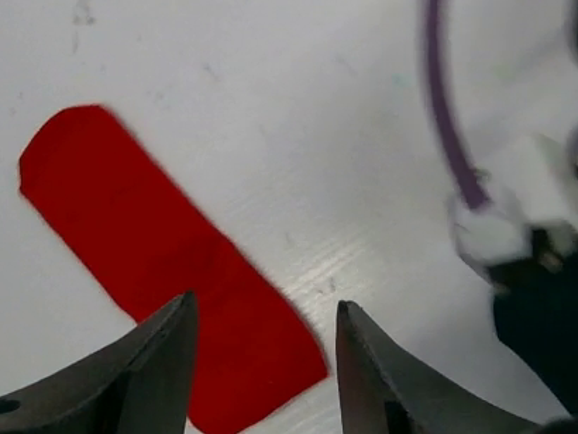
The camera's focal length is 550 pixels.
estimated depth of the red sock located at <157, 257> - 13.2 inches
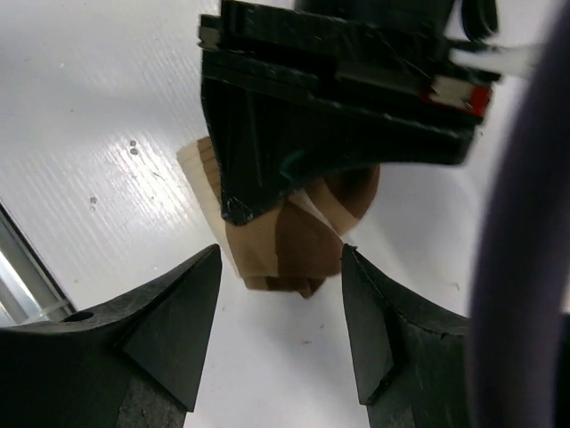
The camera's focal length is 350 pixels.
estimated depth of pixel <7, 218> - 8.3 inches
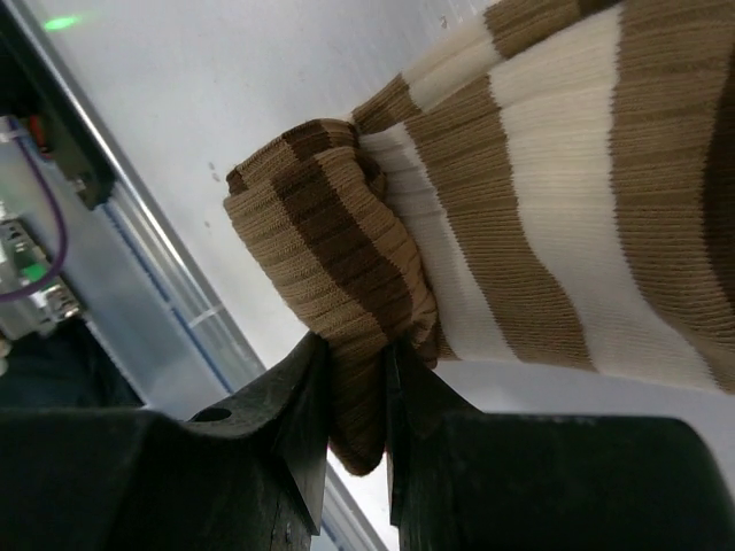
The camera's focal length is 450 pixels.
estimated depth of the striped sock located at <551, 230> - 3.7 inches
